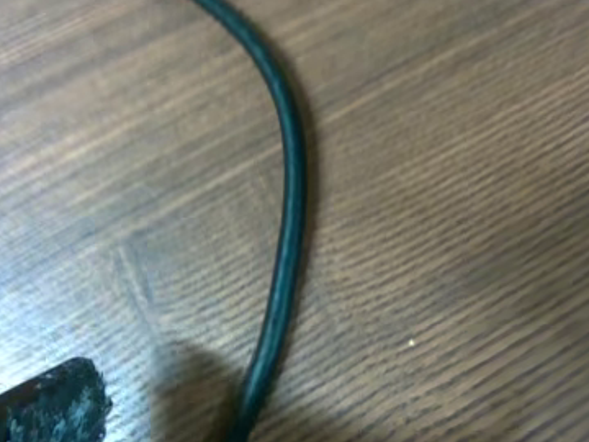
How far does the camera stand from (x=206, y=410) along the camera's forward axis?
116 millimetres

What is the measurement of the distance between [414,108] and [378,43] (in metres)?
0.022

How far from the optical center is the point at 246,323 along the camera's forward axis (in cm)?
12.0

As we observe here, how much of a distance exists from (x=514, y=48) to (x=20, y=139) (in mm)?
130

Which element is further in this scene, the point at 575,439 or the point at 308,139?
the point at 308,139

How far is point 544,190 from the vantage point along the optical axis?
0.122m

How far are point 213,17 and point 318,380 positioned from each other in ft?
0.327

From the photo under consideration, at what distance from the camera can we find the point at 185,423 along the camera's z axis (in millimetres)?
115

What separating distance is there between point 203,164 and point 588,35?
4.27 inches

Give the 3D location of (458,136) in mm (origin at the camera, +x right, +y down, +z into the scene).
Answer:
(41, -21, 129)

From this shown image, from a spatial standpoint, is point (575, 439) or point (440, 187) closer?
point (575, 439)

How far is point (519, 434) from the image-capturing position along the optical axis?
0.107 m

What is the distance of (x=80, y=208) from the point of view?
0.437ft

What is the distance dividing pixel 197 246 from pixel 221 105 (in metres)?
0.037

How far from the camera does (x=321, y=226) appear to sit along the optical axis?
12.5 centimetres

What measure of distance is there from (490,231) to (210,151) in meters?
0.071

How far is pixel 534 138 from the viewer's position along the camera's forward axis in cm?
12.7

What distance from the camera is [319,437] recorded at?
0.365 ft

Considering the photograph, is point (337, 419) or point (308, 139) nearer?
point (337, 419)

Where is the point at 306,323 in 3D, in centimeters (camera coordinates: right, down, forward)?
(0.3, 2.3, 11.9)

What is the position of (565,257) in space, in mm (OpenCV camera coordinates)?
(63, 9, 117)
